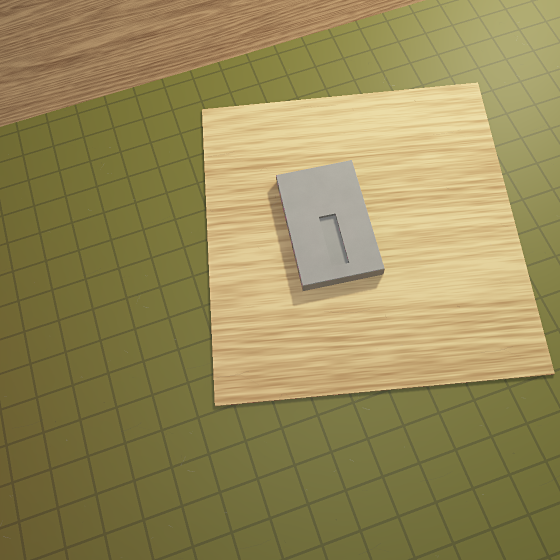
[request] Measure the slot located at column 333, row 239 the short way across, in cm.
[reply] 1.7
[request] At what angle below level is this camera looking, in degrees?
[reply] 66
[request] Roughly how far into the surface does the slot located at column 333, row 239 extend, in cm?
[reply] 0.4
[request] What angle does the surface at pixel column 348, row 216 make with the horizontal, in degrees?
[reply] 0
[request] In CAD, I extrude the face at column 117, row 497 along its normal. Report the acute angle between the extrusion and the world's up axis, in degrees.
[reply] 0
